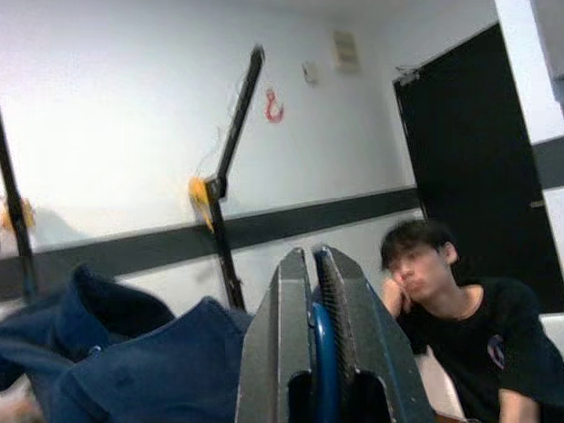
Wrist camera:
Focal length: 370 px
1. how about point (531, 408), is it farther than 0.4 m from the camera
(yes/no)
yes
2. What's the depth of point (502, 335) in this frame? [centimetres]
That's 92.6 cm.
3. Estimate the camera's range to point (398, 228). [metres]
It's 0.990 m away.
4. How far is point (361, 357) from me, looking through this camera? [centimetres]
About 6.8 cm from the camera.
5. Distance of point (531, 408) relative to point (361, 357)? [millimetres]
Around 1078 mm.
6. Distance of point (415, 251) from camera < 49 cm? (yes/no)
no
